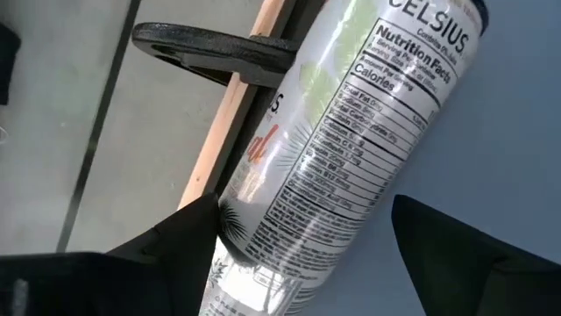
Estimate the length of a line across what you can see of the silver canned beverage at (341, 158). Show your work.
Real size ≈ 4.6 cm
Edge pixels: (267, 109), (386, 187)
Size in the image = √((386 - 267)² + (187 - 109)²) = 142 px
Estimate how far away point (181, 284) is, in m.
0.071
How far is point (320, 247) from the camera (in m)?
0.090
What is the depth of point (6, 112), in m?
0.633
